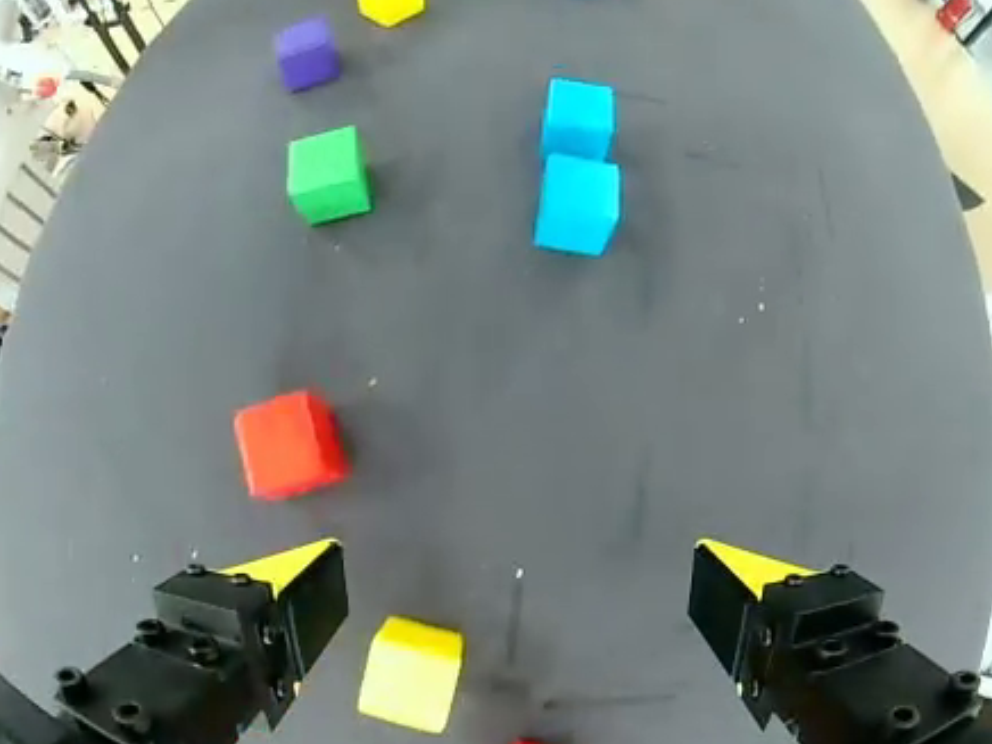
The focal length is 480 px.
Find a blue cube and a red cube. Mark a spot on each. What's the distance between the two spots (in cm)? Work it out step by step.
Blue cube: at (579, 212), depth ≈ 17.9 cm
Red cube: at (290, 447), depth ≈ 14.6 cm
Offset across the image ≈ 13.3 cm
Depth offset = 17.9 - 14.6 = 3.3 cm
Distance = √(offset across the image² + depth offset²) = √(13.3² + 3.3²) = 13.7 cm
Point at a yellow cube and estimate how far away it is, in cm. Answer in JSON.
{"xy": [412, 667], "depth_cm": 13.3}
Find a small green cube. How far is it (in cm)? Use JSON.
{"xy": [326, 162], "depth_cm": 17.1}
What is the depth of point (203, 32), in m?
0.223
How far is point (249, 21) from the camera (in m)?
0.227
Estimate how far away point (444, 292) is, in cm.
19.5
